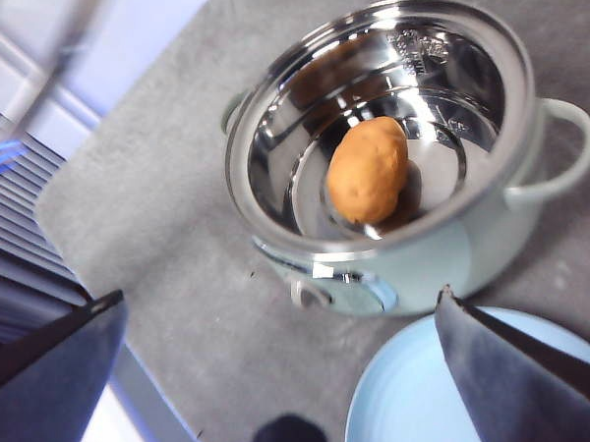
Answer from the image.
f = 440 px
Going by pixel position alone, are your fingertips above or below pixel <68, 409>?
The fingertips appear above pixel <68, 409> in the photo.
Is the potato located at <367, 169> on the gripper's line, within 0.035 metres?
No.
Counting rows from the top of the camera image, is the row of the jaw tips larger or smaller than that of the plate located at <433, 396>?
The row number is smaller for the jaw tips.
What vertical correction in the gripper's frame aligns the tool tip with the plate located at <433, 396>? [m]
The gripper should go 0.179 metres down.
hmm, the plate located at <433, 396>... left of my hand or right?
Right, that's it.
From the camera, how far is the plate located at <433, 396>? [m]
That's 0.340 metres.
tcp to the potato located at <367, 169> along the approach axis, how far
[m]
About 0.219 metres, forward only.
